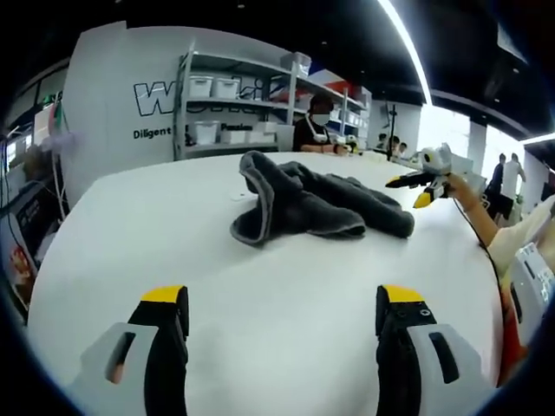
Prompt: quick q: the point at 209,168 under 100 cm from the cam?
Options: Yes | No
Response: Yes

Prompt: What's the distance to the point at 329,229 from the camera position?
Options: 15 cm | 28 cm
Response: 28 cm

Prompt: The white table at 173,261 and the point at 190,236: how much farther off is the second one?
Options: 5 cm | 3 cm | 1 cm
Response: 5 cm

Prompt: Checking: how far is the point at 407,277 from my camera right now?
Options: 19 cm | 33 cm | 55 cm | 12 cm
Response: 19 cm

